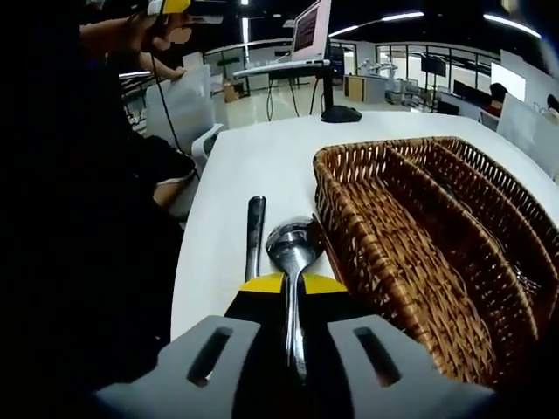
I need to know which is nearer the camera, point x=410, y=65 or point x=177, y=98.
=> point x=177, y=98
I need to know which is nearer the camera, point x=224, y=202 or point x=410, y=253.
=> point x=410, y=253
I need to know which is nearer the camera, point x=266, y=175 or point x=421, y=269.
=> point x=421, y=269
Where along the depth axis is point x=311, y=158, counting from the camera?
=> roughly 262 mm
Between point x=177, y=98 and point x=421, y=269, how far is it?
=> roughly 1086 mm
